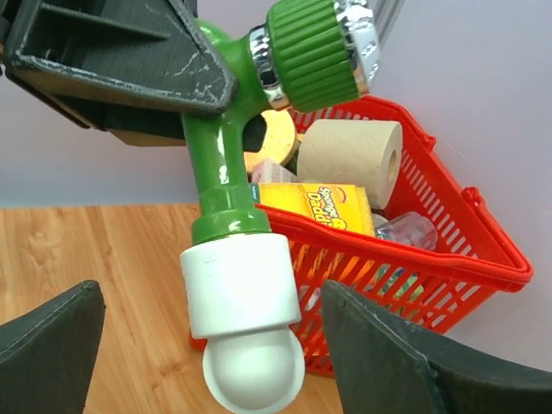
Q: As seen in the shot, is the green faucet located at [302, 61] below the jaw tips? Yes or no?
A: No.
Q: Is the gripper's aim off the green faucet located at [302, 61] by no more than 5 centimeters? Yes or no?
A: No.
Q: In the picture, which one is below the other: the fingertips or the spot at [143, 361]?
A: The spot at [143, 361].
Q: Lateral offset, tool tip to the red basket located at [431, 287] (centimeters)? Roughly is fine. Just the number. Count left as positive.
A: -21
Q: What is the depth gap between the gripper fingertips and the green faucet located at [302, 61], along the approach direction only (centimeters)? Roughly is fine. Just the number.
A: 5
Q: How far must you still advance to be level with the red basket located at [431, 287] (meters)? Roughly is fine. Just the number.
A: 0.15
